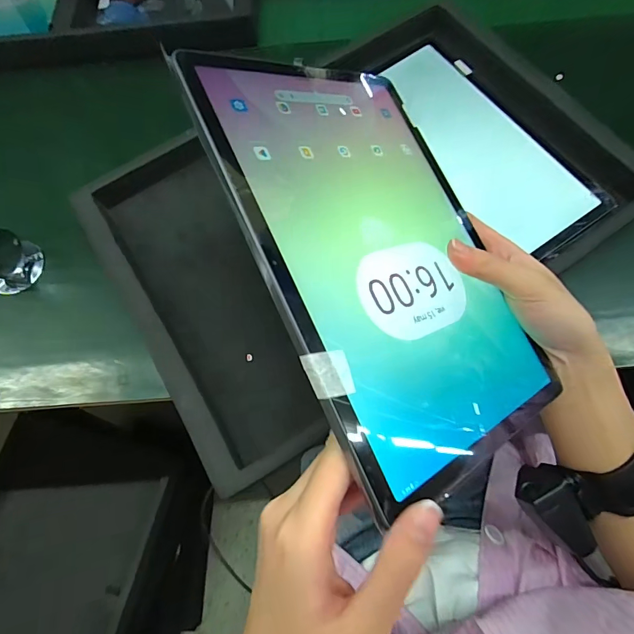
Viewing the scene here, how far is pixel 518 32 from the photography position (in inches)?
21.42

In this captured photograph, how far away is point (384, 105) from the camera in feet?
0.921

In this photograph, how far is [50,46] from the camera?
1.501ft

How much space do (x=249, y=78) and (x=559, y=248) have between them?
0.918 feet

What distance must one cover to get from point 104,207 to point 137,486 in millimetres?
452

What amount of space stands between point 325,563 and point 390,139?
0.252 m

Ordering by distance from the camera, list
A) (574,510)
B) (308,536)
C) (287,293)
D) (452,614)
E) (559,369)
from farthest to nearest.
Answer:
1. (452,614)
2. (574,510)
3. (559,369)
4. (287,293)
5. (308,536)

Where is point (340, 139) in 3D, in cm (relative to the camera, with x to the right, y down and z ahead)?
(1.5, -11.0, 24.2)

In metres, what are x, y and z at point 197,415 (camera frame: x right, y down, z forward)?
(-0.087, 0.071, 0.283)

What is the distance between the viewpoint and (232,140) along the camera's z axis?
19.9cm

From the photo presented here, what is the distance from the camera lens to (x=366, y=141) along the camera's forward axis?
0.255m

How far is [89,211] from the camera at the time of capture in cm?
34.2

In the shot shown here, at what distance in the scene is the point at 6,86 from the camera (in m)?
0.451

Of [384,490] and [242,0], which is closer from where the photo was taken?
[384,490]

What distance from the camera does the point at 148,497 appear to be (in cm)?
61.7

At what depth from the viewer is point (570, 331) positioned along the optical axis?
0.799 feet

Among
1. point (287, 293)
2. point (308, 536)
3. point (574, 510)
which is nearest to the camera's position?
point (308, 536)

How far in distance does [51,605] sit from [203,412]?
54.2cm

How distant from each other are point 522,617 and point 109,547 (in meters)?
0.580

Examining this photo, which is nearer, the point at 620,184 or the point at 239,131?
the point at 239,131

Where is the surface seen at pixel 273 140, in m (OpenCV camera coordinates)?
(-0.024, -0.096, 0.212)

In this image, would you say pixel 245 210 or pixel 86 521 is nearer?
pixel 245 210

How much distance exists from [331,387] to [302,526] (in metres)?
0.056
